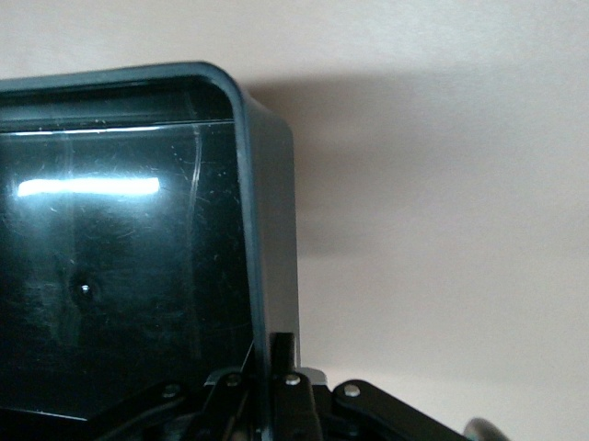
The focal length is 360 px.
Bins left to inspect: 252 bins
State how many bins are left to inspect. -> There are 252 bins left to inspect.
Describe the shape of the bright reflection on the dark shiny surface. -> A long, thin bar
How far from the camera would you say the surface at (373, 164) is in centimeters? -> 25.7 centimeters
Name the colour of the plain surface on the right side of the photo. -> Beige or off-white
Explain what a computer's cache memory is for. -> Cache memory keeps frequently used data close to the processor so it can be accessed quickly.
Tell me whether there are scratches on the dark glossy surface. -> Yes, the dark glossy surface has visible scratches.
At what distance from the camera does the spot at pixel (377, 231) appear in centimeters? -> 27.7 centimeters
